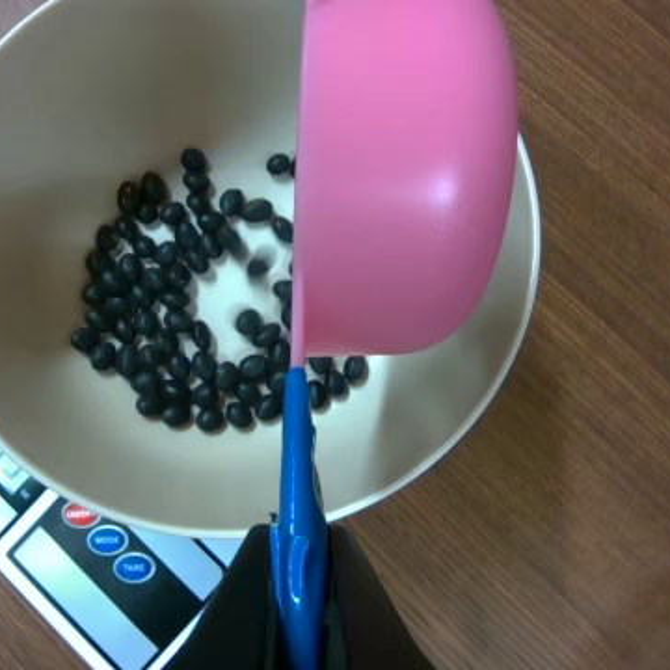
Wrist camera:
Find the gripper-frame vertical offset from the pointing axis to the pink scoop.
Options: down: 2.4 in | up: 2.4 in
up: 2.4 in
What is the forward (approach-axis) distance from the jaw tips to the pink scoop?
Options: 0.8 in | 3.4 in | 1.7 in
0.8 in
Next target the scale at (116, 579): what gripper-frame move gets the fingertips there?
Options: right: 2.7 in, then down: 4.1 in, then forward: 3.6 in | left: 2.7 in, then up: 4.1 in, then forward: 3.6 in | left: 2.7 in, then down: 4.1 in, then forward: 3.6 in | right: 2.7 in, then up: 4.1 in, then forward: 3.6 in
left: 2.7 in, then down: 4.1 in, then forward: 3.6 in
